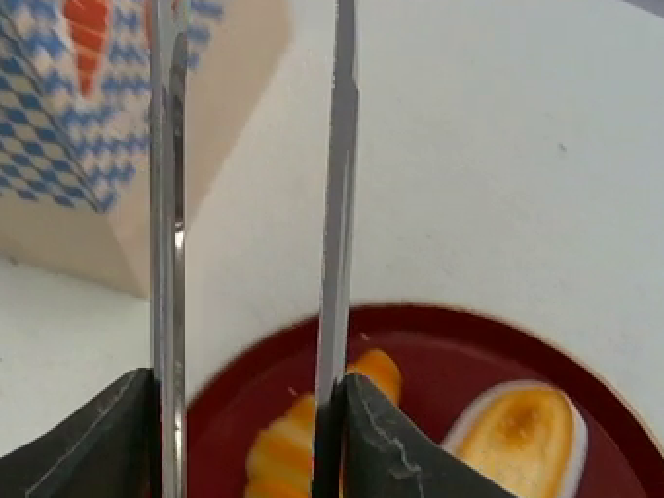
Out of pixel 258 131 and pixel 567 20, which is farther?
pixel 567 20

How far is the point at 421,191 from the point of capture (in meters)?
0.561

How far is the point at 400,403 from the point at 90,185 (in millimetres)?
222

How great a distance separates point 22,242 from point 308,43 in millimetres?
292

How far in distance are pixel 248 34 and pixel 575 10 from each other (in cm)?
27.8

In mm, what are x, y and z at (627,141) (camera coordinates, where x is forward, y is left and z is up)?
(579, -215, 78)

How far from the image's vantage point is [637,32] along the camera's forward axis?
0.642 meters

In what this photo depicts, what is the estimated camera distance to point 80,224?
0.455 metres

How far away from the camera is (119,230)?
0.454 metres

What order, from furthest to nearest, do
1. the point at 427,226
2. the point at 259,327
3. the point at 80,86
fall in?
1. the point at 427,226
2. the point at 259,327
3. the point at 80,86

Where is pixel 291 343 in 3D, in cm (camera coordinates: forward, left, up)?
(47.7, 2.6, -6.0)

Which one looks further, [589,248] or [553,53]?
[553,53]

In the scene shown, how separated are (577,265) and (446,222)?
9.1 centimetres

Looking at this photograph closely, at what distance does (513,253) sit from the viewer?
1.733ft

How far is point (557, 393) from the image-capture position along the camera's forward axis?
0.431 meters

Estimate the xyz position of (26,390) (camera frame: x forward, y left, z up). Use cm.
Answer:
(48.4, 20.2, -9.3)

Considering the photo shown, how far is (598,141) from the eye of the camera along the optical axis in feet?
1.905

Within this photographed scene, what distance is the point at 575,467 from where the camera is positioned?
0.406m

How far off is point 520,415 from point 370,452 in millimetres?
330

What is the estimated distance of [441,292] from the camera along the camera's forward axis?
513 millimetres

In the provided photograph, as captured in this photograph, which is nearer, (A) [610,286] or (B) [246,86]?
(A) [610,286]

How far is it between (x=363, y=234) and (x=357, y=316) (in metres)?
0.081

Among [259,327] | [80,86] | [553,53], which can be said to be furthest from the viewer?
[553,53]
